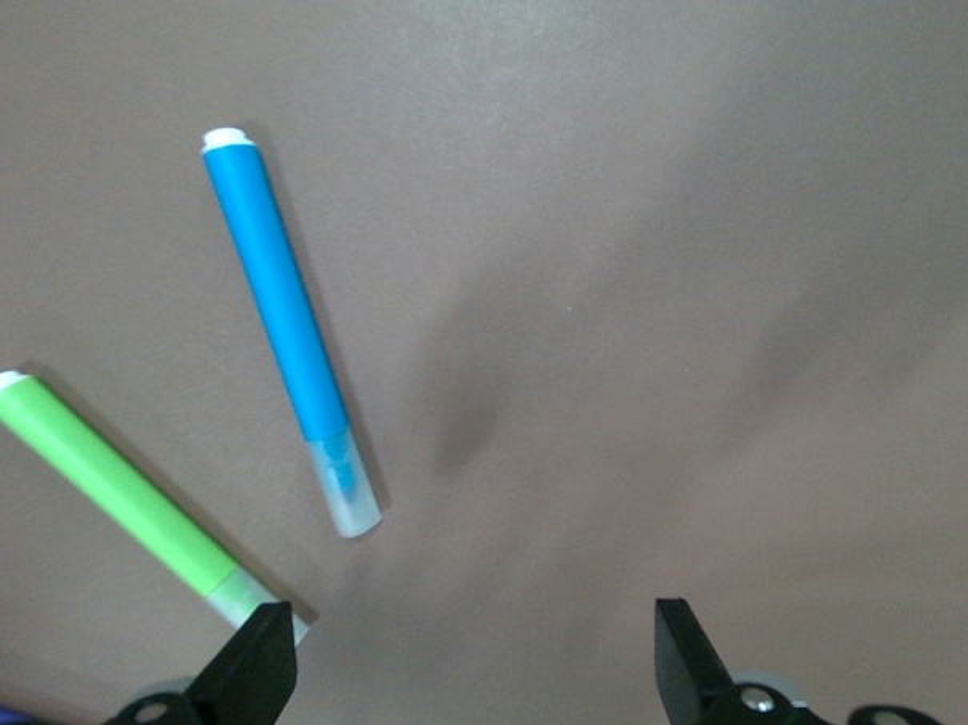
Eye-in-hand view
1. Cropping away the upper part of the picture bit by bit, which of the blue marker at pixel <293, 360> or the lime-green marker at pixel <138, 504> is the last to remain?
The lime-green marker
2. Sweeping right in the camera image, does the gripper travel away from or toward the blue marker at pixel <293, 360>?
Away from
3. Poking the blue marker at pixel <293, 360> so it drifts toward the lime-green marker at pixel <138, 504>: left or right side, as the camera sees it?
Right
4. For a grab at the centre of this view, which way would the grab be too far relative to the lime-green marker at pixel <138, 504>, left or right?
Right
